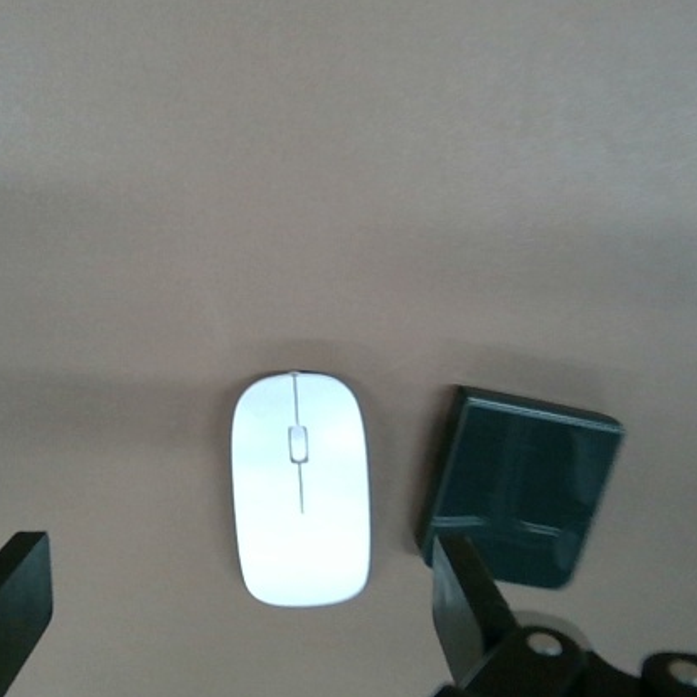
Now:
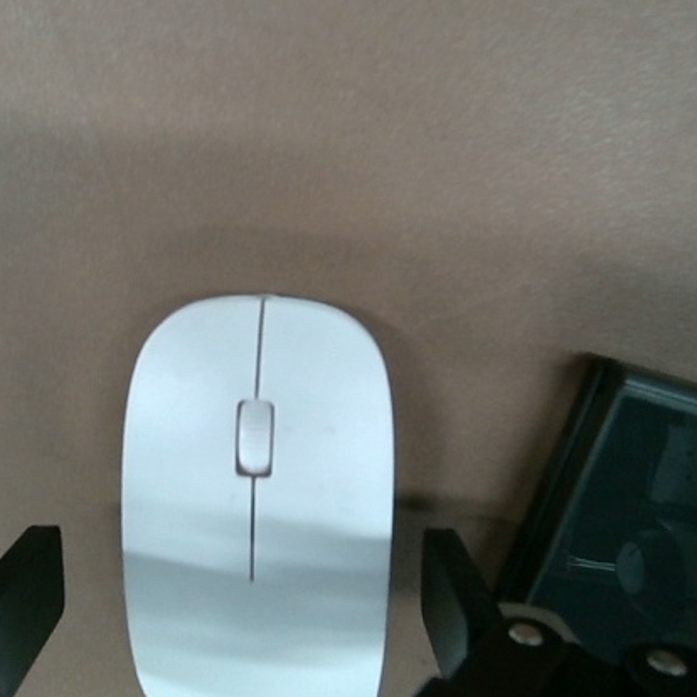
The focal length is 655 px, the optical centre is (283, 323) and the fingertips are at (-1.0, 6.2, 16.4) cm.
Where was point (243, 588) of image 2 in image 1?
[298, 517]
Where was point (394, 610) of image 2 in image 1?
[371, 532]
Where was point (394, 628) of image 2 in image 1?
[372, 543]
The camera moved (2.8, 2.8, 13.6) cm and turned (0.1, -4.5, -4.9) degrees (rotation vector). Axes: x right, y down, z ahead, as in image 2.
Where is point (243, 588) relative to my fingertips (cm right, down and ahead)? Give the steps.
Match in image 1: (298, 517)
Lens distortion: small
Corrected for the turn = (298, 517) rotated by (-0.1, 4.5, 4.9) degrees = (333, 522)
Shift in x = 333 − 243 = 90 px
Pixels from centre = 333 − 283 = 50 px
Depth = (focal length × move right − pixels from centre × move ahead) / shift = (655 × 2.8 − 50 × 13.6) / 90 = (1834 − 680) / 90 = 1154 / 90 = 12.8 cm
Right of the camera = (x − centre x) × depth / focal length = (243 − 283) × 12.8 / 655 = -0.8 cm
Down from the camera = (y − centre y) × depth / focal length = (588 − 323) × 12.8 / 655 = 5.2 cm
Offset = (right, down, depth) − fingertips = (-0.8, 5.2, 12.8) − (-1.0, 6.2, 16.4) = (0.2, -1.0, -3.6) cm
Would the fingertips close on that exact spot? maybe
